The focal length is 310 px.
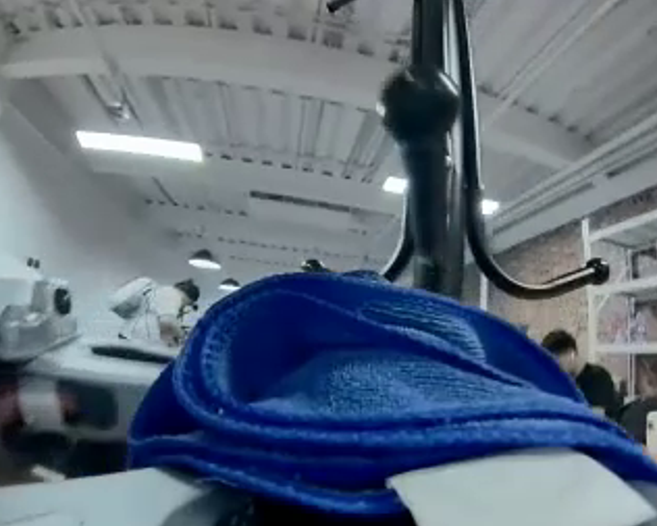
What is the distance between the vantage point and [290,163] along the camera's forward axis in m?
3.516

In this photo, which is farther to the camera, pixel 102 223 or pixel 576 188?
pixel 102 223

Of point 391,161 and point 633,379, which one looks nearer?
point 633,379

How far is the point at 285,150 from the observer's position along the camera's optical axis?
3.281 meters

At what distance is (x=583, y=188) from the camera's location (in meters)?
2.311

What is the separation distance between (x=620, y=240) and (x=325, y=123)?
2.589m

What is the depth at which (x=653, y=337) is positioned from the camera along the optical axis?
1.462 m

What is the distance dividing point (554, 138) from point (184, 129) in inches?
134.89

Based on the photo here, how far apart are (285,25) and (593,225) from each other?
9.600ft

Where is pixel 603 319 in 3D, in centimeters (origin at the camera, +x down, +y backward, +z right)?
(43.9, -191.2, 219.4)

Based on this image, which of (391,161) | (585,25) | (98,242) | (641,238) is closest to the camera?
(585,25)

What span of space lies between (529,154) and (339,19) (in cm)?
169.5

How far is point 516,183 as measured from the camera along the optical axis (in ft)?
9.985

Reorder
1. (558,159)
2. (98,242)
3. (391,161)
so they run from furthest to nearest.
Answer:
(98,242), (391,161), (558,159)

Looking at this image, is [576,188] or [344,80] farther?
[576,188]

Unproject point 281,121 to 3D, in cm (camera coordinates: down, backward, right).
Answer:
(-128.6, -280.3, -45.1)

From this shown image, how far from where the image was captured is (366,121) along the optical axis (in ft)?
8.623

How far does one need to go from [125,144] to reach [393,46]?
2.205 m

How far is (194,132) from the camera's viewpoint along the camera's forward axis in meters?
3.099

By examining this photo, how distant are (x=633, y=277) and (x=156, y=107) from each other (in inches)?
170.56

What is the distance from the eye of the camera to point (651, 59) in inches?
46.38

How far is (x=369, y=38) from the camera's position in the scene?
1795mm

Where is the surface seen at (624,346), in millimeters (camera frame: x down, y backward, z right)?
(497, -1350, 1771)
